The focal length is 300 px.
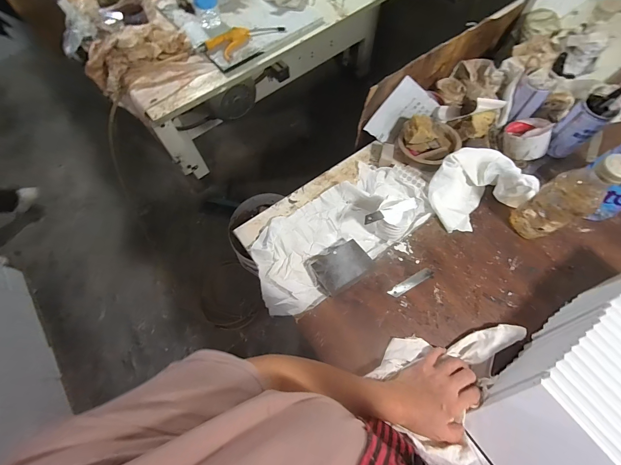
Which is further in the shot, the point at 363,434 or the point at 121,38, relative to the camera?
the point at 121,38

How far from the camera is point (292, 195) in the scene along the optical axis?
0.681 metres

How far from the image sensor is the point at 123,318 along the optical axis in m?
1.726

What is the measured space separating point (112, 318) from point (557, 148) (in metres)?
2.145

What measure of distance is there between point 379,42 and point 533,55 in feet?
4.803

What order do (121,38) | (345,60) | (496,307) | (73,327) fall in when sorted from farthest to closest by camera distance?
(345,60), (73,327), (121,38), (496,307)

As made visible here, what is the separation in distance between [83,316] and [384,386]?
2.042 metres

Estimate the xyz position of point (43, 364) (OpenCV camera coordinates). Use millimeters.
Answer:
(-1490, 740, 1670)

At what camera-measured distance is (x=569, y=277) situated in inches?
21.93

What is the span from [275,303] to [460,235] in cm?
39.1

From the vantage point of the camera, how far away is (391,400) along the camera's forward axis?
0.439 meters

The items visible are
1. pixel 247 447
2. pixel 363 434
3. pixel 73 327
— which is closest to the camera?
pixel 247 447

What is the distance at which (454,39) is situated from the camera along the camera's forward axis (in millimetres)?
656

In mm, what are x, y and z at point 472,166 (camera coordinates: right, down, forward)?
(333, -137, 618)

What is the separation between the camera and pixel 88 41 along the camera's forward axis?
1033mm

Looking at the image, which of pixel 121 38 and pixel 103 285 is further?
pixel 103 285

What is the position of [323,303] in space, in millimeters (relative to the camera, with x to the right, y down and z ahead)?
(25, 133, 561)

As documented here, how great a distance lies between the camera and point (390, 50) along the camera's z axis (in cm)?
193.6

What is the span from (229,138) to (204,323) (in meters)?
1.305

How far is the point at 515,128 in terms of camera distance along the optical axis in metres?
0.691

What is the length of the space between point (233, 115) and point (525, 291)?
1009 millimetres

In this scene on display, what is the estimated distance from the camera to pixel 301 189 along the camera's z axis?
27.10 inches

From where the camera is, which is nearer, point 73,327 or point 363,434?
point 363,434
